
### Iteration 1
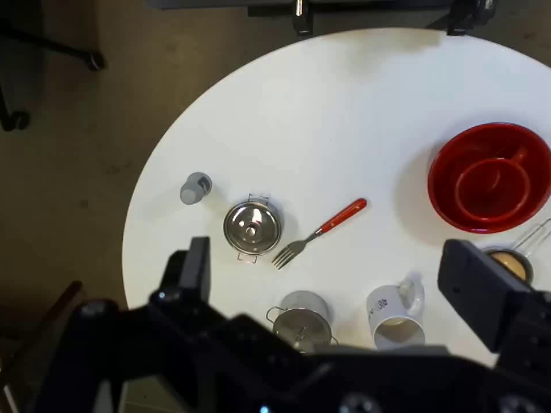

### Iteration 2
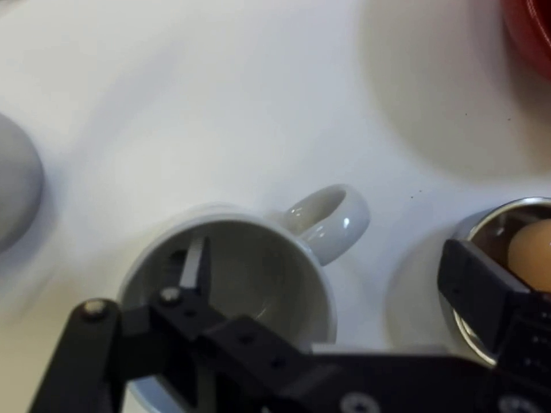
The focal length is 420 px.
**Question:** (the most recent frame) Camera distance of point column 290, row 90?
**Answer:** approx. 9.8 inches

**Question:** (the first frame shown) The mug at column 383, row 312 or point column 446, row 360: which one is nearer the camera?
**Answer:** point column 446, row 360

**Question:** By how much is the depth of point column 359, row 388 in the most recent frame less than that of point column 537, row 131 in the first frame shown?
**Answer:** 22.4 inches

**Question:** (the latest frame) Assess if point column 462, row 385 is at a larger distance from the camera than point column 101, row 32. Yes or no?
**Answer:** no

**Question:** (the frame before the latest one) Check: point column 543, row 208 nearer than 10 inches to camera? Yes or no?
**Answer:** no

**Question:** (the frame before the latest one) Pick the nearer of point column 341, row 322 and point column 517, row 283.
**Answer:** point column 517, row 283

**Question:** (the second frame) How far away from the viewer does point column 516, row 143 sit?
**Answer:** approx. 10.4 inches

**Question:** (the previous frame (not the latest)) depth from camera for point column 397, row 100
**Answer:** approx. 25.9 inches

